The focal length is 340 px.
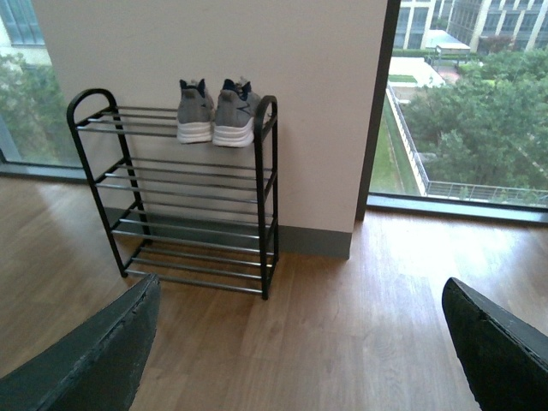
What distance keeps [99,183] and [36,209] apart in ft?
2.024

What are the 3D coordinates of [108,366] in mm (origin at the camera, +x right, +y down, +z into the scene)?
(-36, 34, 74)

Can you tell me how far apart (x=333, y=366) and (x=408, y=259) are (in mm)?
514

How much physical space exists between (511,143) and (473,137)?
0.140m

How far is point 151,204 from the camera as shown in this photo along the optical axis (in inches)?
49.79

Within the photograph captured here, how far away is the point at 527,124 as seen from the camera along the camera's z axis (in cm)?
126.1

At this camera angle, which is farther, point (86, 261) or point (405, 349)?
point (86, 261)

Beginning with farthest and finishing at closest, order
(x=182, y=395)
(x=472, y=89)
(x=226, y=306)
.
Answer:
(x=472, y=89) > (x=226, y=306) > (x=182, y=395)

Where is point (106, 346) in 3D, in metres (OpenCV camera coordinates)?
(-0.036, 0.029, 0.072)

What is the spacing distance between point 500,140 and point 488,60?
31.3 centimetres

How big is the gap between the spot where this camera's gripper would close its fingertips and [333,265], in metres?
1.076

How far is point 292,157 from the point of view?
1061 mm

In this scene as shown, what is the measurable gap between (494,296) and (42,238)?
1597 mm

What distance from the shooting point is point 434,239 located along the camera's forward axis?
1278mm

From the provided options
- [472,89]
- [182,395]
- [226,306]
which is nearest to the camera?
[182,395]

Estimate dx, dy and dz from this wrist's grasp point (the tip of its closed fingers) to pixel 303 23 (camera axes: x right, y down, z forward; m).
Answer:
(0.064, -0.480, 0.731)

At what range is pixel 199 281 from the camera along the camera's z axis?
106.5 centimetres

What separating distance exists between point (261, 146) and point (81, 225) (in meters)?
0.997

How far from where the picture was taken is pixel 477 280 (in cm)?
108.9

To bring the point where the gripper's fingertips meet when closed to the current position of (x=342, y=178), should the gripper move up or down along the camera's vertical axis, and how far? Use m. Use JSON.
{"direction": "up", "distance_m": 0.121}

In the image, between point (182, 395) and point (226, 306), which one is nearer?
point (182, 395)

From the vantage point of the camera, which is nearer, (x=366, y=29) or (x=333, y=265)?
(x=366, y=29)

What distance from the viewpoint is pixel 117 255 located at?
1142 millimetres

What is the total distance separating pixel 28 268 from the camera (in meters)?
1.158

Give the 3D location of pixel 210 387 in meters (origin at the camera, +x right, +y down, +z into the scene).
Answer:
(-0.151, 0.419, 0.797)

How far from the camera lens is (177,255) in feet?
3.914

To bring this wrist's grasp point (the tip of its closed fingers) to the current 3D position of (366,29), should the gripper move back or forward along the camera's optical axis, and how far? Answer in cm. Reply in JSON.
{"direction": "forward", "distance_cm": 71.3}
